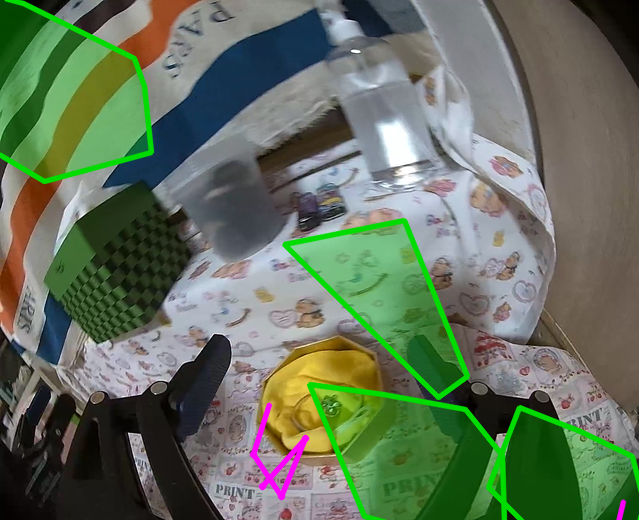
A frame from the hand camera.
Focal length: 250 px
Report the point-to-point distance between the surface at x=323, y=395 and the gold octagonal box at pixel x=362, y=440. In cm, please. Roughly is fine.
7 centimeters

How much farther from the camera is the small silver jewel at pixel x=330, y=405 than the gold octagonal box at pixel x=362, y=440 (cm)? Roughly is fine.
6 centimeters

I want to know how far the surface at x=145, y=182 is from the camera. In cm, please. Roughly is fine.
25 centimeters

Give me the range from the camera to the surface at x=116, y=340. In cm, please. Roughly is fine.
27 centimeters

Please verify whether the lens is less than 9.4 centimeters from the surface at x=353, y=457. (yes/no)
No

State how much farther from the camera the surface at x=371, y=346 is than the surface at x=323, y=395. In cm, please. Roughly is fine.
4 centimeters

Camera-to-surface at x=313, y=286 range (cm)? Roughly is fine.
22 centimeters

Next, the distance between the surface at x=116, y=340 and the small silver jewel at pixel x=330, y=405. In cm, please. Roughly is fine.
33 centimeters

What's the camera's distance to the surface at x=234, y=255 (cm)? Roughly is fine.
23 centimeters

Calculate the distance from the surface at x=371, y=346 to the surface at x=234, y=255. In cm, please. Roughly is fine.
17 centimeters

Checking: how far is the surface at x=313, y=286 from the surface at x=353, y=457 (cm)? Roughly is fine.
15 centimeters

